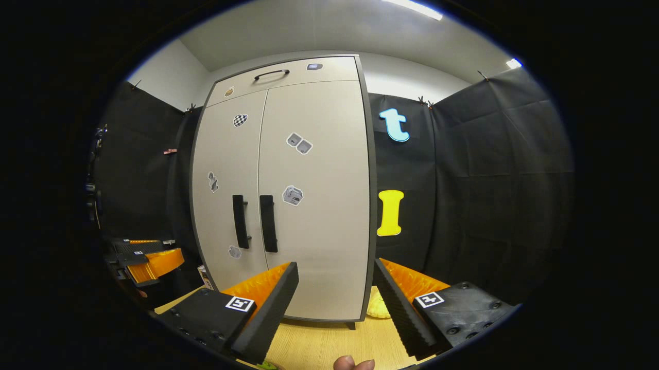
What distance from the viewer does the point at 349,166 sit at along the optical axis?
369 millimetres

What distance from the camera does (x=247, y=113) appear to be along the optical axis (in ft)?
1.33

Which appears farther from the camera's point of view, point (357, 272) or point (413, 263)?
point (413, 263)

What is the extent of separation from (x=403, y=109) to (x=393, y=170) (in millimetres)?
609

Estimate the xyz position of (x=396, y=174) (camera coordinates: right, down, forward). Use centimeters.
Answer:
(44.9, -10.7, 104.6)

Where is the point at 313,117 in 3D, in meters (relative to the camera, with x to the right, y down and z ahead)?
(-0.042, -0.202, 0.374)

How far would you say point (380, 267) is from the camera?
119mm

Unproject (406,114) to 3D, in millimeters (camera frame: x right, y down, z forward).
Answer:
(608, -665, 1084)

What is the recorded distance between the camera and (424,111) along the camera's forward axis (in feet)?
3.60

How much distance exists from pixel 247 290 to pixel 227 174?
420 millimetres

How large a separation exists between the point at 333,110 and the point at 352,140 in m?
0.10

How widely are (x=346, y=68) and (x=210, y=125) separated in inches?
19.26

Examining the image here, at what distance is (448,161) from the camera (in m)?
0.94

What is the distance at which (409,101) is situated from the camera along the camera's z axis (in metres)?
1.10

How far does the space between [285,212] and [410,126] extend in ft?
3.84

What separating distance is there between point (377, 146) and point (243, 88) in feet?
2.92

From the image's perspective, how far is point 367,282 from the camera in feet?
1.22

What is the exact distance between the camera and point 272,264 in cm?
37.1

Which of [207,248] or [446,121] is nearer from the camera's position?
[207,248]

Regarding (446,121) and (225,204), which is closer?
(225,204)

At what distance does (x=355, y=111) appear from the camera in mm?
373
